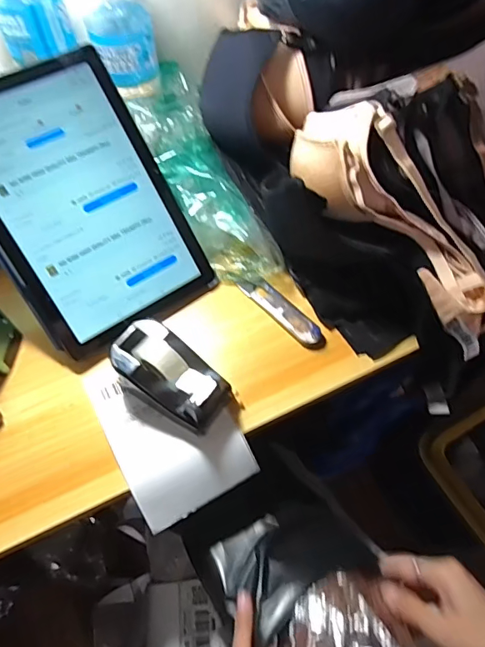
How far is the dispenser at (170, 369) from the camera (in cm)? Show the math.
Edges: (118, 337), (213, 419)
Physical size ≈ 10.8 cm
Size in pixels = √((213 − 118)² + (419 − 337)²) = 125 px
Focal length ≈ 460 px
Distance from the camera = focal length × physical size / size in pixels = 460 × 10.8 / 125 = 39.7 cm
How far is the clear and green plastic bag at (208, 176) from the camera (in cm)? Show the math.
Edges: (159, 66), (272, 274)
Physical size ≈ 23.4 cm
Size in pixels = √((272 − 159)² + (274 − 66)²) = 237 px
Distance from the camera = focal length × physical size / size in pixels = 460 × 23.4 / 237 = 45.4 cm
